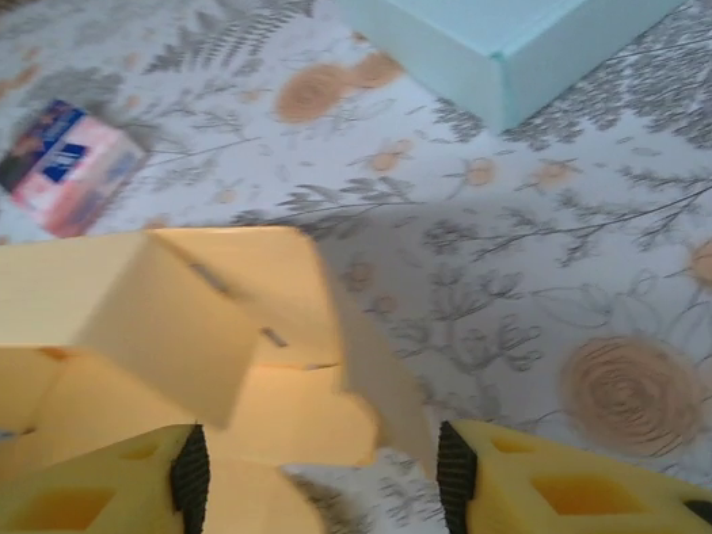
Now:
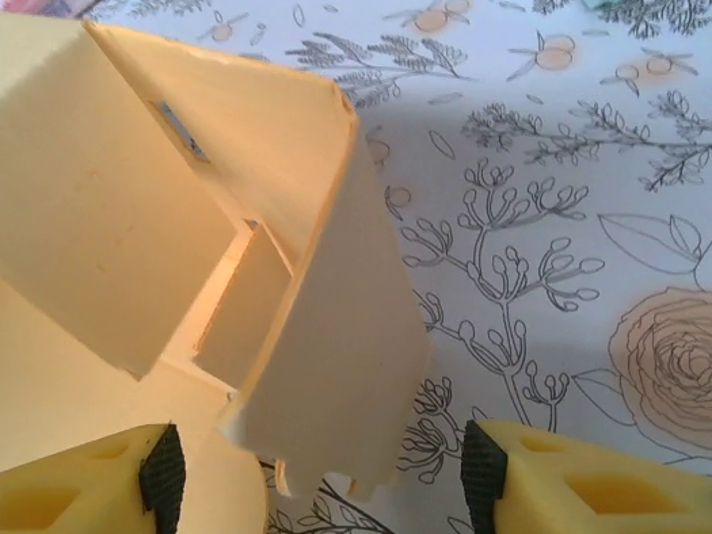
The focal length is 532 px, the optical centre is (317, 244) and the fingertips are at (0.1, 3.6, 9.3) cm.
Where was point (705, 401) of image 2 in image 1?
[633, 421]
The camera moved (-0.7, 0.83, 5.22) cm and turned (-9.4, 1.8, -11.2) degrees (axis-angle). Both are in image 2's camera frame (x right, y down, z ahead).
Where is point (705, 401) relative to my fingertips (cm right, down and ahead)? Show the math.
Match in image 1: (633, 421)
Lens distortion: small
Corrected for the turn = (633, 421) rotated by (9.4, -1.8, 11.2) degrees = (567, 379)
Shift in x = 567 - 705 = -138 px
Pixels from centre = 567 - 317 = 250 px
Depth = (focal length * move right - pixels from centre * move ahead) / shift = (532 * (-0.7) - 250 * 5.22) / (-138) = (-372.4 - 1305) / (-138) = -1677.4 / (-138) = 12.2 cm
Right of the camera ≈ 9.1 cm
Down from the camera ≈ 3.6 cm
From the fingertips = (right, down, depth) - fingertips = (9.1, 3.6, 12.2) - (0.1, 3.6, 9.3) = (9.0, 0.0, 2.9) cm
Between the fingers? no
